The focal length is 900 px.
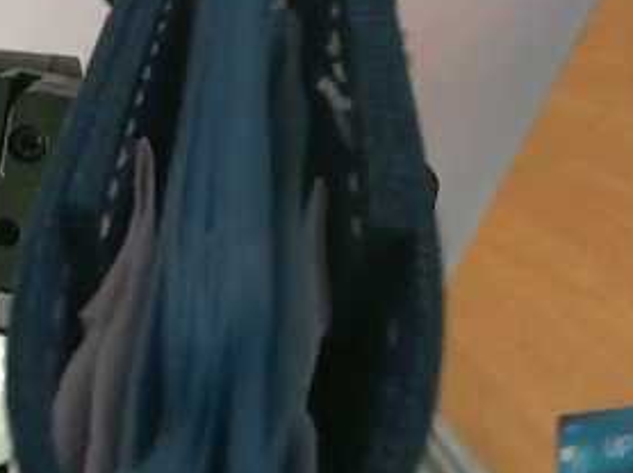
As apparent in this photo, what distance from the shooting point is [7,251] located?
0.20 meters

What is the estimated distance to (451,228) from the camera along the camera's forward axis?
89.3cm

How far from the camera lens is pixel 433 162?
0.86m

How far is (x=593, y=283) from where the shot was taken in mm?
674

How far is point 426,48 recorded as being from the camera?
0.82 m

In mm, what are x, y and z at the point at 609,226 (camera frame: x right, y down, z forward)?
(206, -9, 679)

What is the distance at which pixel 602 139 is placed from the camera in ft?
2.35

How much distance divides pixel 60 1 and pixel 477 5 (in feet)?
1.22

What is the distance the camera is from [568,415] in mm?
654

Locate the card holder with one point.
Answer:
(233, 360)

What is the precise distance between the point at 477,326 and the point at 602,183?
155 mm

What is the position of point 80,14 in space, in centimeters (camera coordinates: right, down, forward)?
(-19.1, -18.0, 70.1)

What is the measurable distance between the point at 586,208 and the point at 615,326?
10.3 cm

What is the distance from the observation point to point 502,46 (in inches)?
32.99
